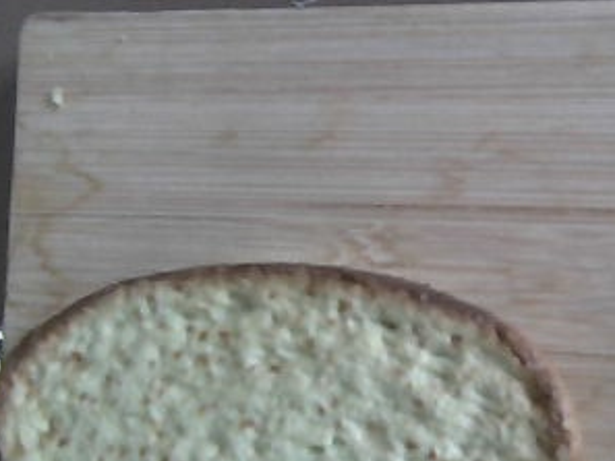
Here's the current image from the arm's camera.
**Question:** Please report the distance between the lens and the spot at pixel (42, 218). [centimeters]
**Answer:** Around 19.8 centimeters.

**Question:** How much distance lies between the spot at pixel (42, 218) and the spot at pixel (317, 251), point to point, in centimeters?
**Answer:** Around 5.7 centimeters.

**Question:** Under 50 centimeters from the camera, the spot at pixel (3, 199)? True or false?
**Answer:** True.

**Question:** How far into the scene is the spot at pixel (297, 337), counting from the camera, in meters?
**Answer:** Around 0.159 meters.

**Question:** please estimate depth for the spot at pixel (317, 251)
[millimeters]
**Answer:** Around 179 millimeters.

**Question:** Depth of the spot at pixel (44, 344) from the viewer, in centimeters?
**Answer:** Around 17.5 centimeters.

